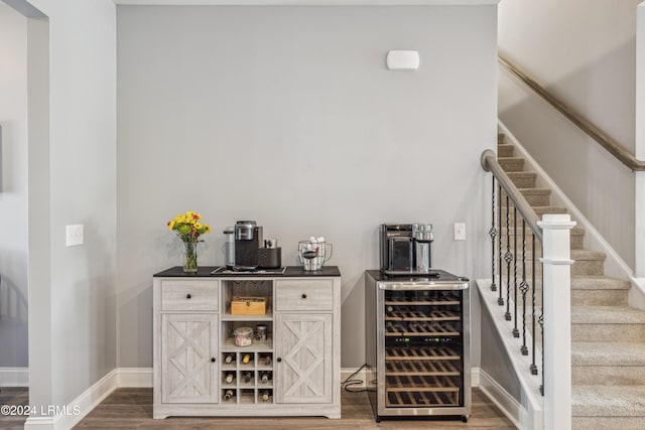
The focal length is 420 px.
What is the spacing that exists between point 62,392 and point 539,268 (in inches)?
128

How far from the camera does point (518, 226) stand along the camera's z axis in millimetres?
3496

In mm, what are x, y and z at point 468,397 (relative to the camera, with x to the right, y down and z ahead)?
(871, 1091, 2508)

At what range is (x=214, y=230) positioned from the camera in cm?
308

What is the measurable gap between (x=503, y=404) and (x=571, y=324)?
672mm

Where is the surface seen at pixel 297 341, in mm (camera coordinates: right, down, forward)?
(-151, 778, 2570)

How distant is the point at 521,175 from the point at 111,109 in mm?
3487

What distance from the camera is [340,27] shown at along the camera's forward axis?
3090 mm

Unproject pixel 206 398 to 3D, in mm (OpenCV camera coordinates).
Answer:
(-714, 1124, 2570)

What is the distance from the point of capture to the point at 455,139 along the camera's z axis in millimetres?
3102

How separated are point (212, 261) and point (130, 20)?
1867 mm

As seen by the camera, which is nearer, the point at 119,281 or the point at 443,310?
the point at 443,310

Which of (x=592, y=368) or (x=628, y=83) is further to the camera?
(x=628, y=83)

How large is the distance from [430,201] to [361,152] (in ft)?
2.07

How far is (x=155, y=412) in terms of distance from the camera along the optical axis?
257 cm

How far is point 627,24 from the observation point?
2955 millimetres

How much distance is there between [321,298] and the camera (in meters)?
2.58

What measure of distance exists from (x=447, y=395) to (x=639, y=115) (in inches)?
90.3

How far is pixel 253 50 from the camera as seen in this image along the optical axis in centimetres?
308

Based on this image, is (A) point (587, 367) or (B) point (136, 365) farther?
(B) point (136, 365)

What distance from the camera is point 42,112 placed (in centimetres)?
230
